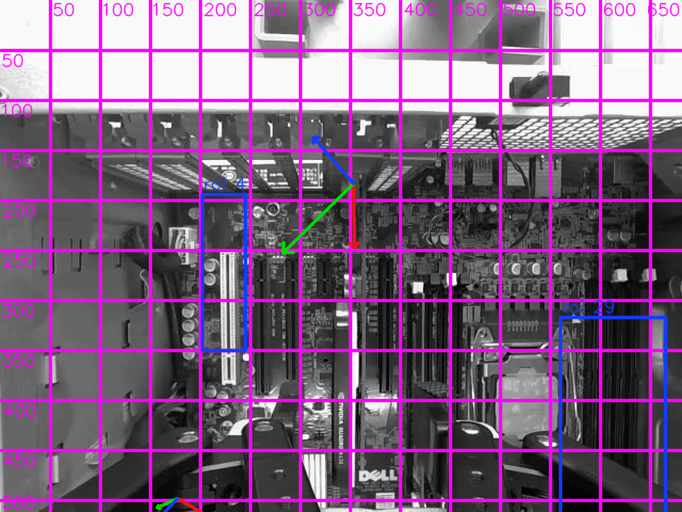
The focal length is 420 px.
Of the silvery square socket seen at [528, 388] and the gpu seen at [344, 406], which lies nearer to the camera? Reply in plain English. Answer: Should be the gpu.
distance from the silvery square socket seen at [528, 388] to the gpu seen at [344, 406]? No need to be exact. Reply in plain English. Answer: It comes to 15 centimeters.
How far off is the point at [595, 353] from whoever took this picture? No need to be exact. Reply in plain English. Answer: Estimated at 29 centimeters.
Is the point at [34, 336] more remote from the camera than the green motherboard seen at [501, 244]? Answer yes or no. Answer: no
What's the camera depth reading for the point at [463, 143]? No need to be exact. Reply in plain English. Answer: About 23 centimeters.
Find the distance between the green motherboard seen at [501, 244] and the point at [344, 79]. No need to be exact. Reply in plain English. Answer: I get 20 centimeters.
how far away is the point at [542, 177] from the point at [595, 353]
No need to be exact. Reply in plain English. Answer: 13 centimeters or so.
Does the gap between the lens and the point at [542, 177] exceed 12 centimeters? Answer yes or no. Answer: yes
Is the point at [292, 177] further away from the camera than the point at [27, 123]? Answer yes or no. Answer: yes
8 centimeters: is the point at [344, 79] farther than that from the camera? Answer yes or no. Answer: yes
